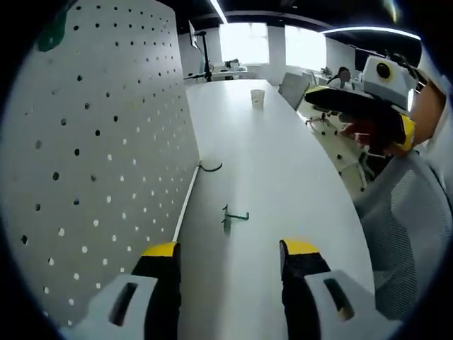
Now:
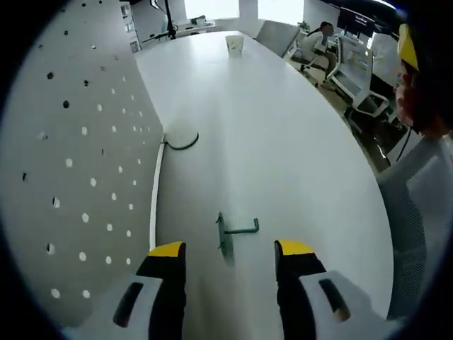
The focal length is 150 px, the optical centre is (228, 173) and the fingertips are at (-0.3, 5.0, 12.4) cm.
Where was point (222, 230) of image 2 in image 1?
[226, 213]
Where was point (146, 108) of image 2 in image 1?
[188, 132]
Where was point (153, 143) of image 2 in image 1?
[192, 163]
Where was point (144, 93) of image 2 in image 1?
[188, 119]
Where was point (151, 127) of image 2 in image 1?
[190, 149]
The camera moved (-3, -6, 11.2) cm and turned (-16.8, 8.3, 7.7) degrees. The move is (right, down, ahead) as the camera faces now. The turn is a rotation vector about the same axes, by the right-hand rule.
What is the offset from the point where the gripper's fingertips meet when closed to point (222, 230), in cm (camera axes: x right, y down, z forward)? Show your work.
In image 1: (226, 213)
Lens distortion: small
Corrected for the turn = (226, 213) rotated by (16.8, -8.3, -7.7) degrees = (207, 170)
Shift in y = 170 − 230 = -60 px
Pixels from centre = 170 − 173 = -3 px
Depth = (focal length × move down − pixels from centre × move ahead) / shift = (150 × (-6) − (-3) × 11.2) / (-60) = (-900 − (-33.6)) / (-60) = -866.4 / (-60) = 14.4 cm
Right of the camera ≈ -0.6 cm
Down from the camera ≈ 5.8 cm
Offset = (right, down, depth) − fingertips = (-0.6, 5.8, 14.4) − (-0.3, 5.0, 12.4) = (-0.3, 0.8, 2.0) cm
If I closed now, would that point be between the fingertips? no
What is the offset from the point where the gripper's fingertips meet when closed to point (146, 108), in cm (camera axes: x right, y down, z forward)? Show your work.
In image 1: (188, 132)
Lens distortion: too large to triangulate
Depth by eye ≈ 16.0 cm
Right of the camera ≈ -10.8 cm
Down from the camera ≈ -8.4 cm
Offset = (right, down, depth) − fingertips = (-10.8, -8.4, 16.0) − (-0.3, 5.0, 12.4) = (-10.5, -13.4, 3.6) cm
If I closed now, would that point be between the fingertips? no
